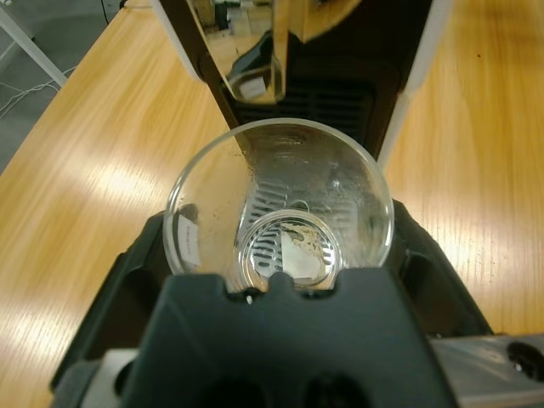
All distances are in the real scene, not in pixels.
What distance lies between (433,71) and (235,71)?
0.777 ft

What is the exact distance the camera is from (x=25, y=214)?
26.1cm

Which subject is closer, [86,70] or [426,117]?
[426,117]

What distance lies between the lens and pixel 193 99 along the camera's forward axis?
28.3cm

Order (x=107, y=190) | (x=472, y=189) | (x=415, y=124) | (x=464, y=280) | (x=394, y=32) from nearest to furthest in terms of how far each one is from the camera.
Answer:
(x=394, y=32) < (x=464, y=280) < (x=472, y=189) < (x=415, y=124) < (x=107, y=190)

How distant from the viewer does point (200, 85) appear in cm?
29.0

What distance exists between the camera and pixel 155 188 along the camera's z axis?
24.5 cm

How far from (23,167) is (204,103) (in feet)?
0.755

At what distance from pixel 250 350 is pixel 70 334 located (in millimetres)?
239

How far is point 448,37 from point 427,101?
0.303ft

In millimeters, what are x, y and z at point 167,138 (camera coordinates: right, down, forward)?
(-117, -87, 268)

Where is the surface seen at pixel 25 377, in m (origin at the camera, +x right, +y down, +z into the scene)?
(-0.206, 0.129, 0.196)

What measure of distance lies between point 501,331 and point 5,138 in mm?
2460

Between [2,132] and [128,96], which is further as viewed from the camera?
[2,132]

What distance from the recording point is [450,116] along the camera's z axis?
0.220 meters

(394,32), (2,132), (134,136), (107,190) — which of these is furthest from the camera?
(2,132)

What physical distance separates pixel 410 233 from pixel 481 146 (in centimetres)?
18.0

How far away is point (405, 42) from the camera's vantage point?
0.082 meters

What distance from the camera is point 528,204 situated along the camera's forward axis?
0.182 metres

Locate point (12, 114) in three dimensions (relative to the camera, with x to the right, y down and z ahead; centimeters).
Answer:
(-182.3, -72.9, 166.4)

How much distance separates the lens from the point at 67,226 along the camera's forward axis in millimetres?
246

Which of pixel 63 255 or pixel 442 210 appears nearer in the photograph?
pixel 442 210

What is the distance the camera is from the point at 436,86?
0.235m
